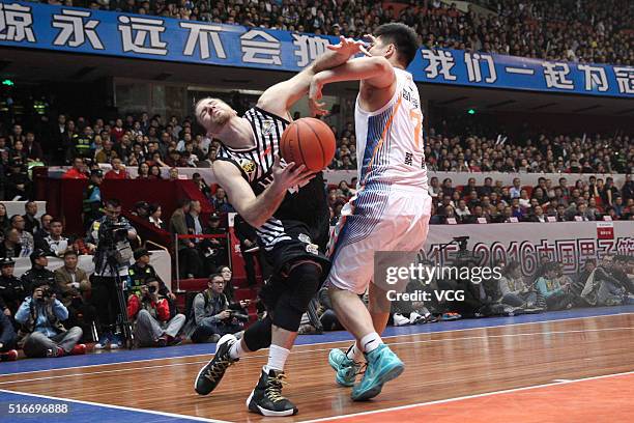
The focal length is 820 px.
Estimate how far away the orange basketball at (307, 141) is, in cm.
417.2
